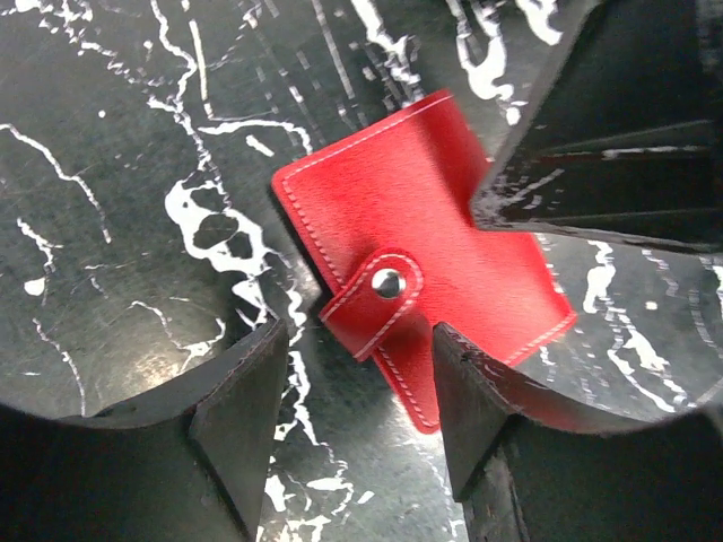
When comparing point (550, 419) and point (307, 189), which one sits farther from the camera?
point (307, 189)

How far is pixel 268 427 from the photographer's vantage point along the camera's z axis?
0.122 meters

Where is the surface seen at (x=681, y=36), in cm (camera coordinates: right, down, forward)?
(6.2, -4.7, 8.5)

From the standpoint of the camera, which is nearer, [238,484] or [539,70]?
[238,484]

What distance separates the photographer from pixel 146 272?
156mm

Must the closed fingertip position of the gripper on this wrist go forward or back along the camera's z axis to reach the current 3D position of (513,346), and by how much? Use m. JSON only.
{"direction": "forward", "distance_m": 0.021}

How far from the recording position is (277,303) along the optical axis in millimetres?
165

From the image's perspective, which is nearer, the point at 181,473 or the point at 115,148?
the point at 181,473

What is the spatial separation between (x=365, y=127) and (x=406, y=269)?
0.059 m

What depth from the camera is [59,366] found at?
0.150 m

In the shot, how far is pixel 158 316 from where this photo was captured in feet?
0.514

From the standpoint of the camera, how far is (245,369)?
0.321ft

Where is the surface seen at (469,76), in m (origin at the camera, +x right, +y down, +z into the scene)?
(0.044, -0.083, 0.182)

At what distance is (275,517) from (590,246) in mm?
171

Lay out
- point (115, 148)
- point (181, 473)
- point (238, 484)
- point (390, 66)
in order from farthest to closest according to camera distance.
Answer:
point (390, 66)
point (115, 148)
point (238, 484)
point (181, 473)

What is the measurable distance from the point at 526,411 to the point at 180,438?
56 mm

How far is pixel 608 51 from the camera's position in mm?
97

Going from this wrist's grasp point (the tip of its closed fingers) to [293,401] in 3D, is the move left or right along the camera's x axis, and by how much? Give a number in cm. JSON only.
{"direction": "left", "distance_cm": 2.5}

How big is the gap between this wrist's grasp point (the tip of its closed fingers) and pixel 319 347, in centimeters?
2.6

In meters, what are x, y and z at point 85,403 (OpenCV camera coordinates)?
(-0.097, 0.045, 0.151)

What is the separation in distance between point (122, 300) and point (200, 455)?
0.338 ft

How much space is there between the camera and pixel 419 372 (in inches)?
6.51

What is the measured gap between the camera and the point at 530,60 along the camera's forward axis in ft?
0.615

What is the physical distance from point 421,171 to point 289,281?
64 millimetres

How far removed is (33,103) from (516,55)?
185 millimetres

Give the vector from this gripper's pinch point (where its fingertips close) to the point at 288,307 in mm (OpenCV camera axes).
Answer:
(-26, -7, 17)

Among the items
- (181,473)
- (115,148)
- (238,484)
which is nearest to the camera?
(181,473)
